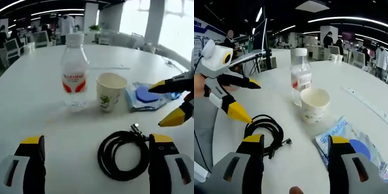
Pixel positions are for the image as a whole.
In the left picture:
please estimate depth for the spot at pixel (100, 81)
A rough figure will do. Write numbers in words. nine inches
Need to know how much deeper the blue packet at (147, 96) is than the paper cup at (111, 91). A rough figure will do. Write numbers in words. four inches
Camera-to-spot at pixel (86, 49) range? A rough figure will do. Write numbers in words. twenty-eight inches
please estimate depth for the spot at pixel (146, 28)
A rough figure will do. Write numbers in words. eighty-four inches
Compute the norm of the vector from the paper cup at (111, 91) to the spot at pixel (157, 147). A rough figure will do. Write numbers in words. six inches
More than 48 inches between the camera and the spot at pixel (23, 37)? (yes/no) yes
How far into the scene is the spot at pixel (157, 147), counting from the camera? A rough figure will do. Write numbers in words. three inches
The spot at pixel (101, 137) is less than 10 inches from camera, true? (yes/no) yes
